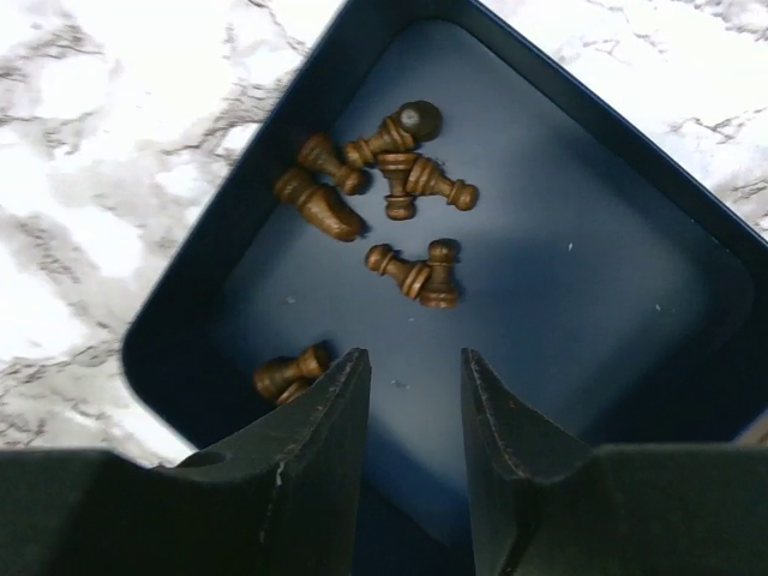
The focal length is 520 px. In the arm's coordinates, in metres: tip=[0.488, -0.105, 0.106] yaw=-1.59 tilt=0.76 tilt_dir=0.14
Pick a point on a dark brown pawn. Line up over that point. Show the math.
Dark brown pawn: pixel (411, 273)
Where the gripper would land: (449, 314)
Error right in the image ≈ -0.014 m
Error up in the image ≈ 0.019 m
Image right, in the arm's axes = (cos(yaw), sin(yaw)) = (cos(-1.59), sin(-1.59)) = (-0.019, -1.000)
Image up, in the arm's axes = (-sin(yaw), cos(yaw)) = (1.000, -0.019)
Move = error right × image right + error up × image up = -0.014 × (-0.019, -1.000) + 0.019 × (1.000, -0.019) = (0.019, 0.014) m
New position = tip + move = (0.488, -0.105) + (0.019, 0.014) = (0.507, -0.091) m
Distance to move = √(0.019² + 0.014²) = 0.024 m
Already lined up (within 0.02 m)? 0.024 ≥ 0.02, so no
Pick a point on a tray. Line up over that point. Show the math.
Tray: pixel (645, 321)
Where the gripper would land: (449, 314)
Error right in the image ≈ 0.082 m
Error up in the image ≈ -0.001 m
Image right, in the arm's axes = (cos(yaw), sin(yaw)) = (cos(-1.59), sin(-1.59)) = (-0.019, -1.000)
Image up, in the arm's axes = (-sin(yaw), cos(yaw)) = (1.000, -0.019)
Move = error right × image right + error up × image up = 0.082 × (-0.019, -1.000) + (-0.001) × (1.000, -0.019) = (-0.003, -0.082) m
New position = tip + move = (0.488, -0.105) + (-0.003, -0.082) = (0.485, -0.187) m
Distance to move = √((-0.003)² + (-0.082)²) = 0.082 m
Already lined up (within 0.02 m)? 0.082 ≥ 0.02, so no
